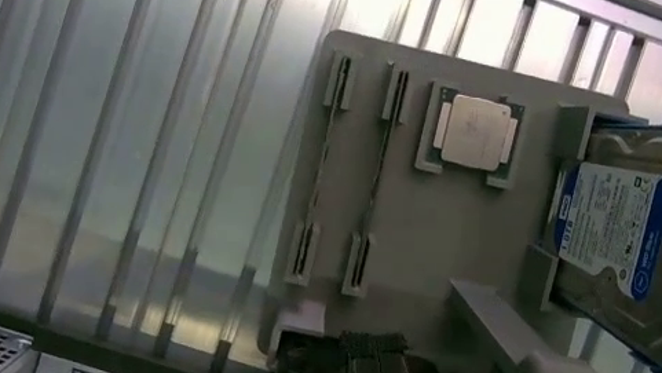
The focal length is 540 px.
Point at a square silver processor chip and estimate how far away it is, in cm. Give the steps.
Pixel: (475, 124)
Opposite edges: (438, 123), (507, 141)
Span in pixels = sqrt((507 - 438)^2 + (141 - 123)^2) = 71 px
Physical span ≈ 4.5 cm
Distance from the camera = focal length * physical span / span in pixels = 540 * 4.5 / 71 = 34.2 cm
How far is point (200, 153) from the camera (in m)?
0.35
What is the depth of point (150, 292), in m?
0.35
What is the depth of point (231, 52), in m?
0.35
